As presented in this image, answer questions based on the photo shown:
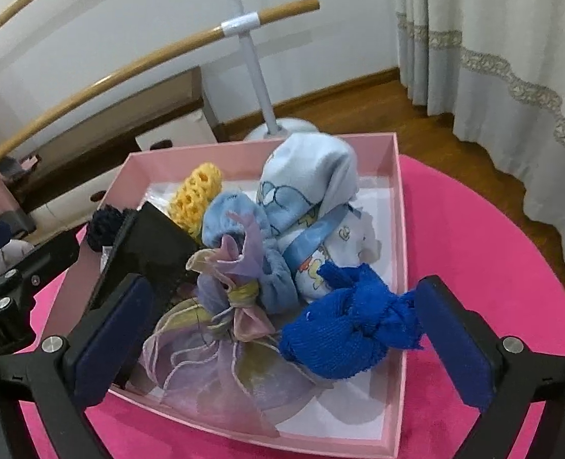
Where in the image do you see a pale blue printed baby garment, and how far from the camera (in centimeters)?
(310, 191), 20.4 centimeters

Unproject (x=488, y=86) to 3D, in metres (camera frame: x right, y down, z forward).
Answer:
(0.750, -0.489, 0.868)

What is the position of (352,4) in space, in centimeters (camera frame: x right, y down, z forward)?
(32.7, -101.2, 114.1)

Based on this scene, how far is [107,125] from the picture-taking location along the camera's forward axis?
1144mm

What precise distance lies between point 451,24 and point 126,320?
50.58 inches

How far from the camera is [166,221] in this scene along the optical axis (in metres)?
0.22

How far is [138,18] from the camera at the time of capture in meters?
0.96

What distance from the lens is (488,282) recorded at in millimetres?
197

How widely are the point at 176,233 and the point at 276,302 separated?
0.289 feet

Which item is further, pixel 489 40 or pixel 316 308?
pixel 489 40

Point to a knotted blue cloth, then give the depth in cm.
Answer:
(346, 334), 15.6 cm

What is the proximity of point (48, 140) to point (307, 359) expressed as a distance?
1726 millimetres

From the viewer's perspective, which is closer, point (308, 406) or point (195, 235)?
point (308, 406)

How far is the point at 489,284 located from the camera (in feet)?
0.64

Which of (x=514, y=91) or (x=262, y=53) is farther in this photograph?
(x=262, y=53)

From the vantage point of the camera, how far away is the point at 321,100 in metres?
1.53

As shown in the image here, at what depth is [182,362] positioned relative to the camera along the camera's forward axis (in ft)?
0.62

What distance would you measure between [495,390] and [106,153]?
1415 mm

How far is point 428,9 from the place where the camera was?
2.843 ft

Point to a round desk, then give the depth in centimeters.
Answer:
(463,227), 22.9 centimeters

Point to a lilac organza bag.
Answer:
(214, 349)
